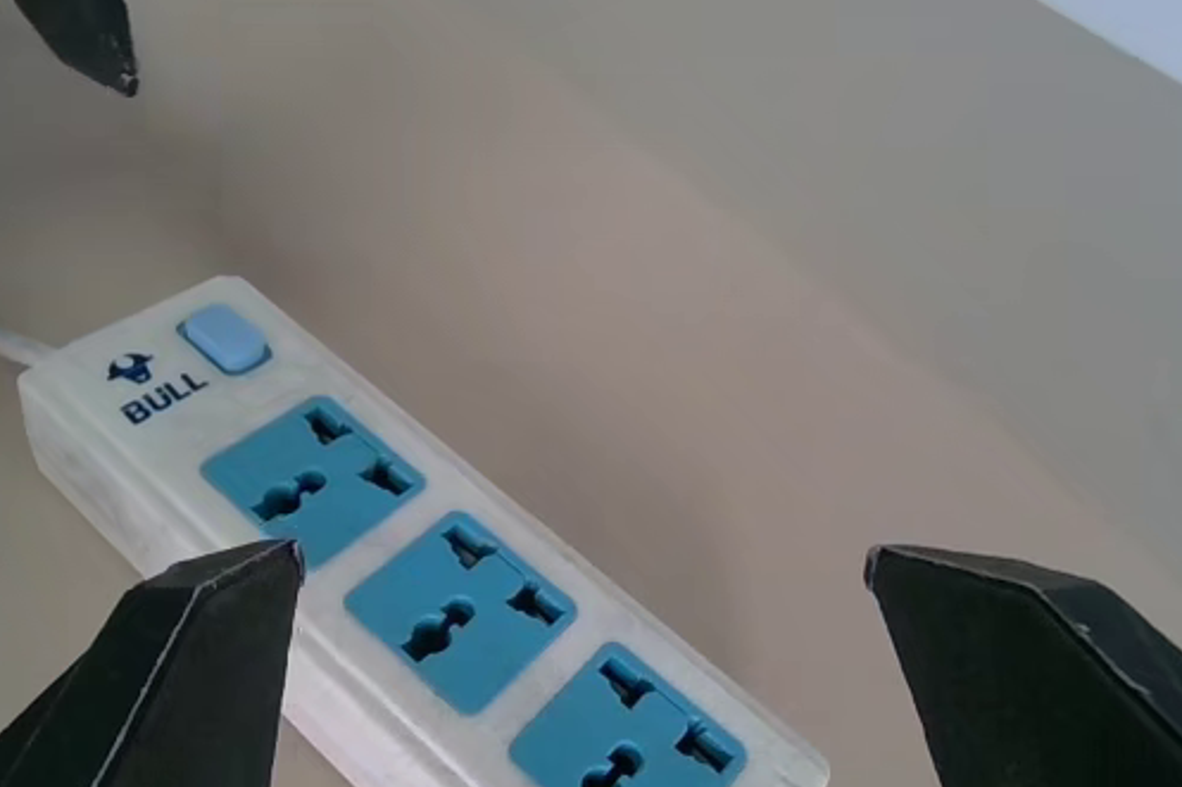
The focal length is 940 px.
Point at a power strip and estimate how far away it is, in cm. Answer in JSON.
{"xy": [569, 762], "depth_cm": 17.4}
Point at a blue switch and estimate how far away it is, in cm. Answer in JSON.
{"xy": [217, 331], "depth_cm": 21.6}
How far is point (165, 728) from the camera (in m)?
0.066
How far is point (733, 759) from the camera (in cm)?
18.3
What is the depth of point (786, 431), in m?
0.295
